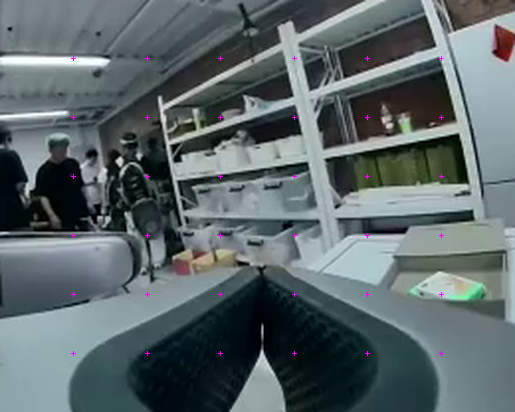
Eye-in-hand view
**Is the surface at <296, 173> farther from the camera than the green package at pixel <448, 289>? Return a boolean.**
true

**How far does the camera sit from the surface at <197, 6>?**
2.78 meters

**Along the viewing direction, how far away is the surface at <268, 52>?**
2.03 meters

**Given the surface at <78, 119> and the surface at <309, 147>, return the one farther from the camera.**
the surface at <78, 119>

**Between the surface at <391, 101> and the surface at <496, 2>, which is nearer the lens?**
the surface at <496, 2>

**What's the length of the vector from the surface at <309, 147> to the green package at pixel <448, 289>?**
1.60 meters

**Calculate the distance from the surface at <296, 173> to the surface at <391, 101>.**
1.00 meters

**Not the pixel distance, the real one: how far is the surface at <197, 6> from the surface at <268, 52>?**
1.50 meters

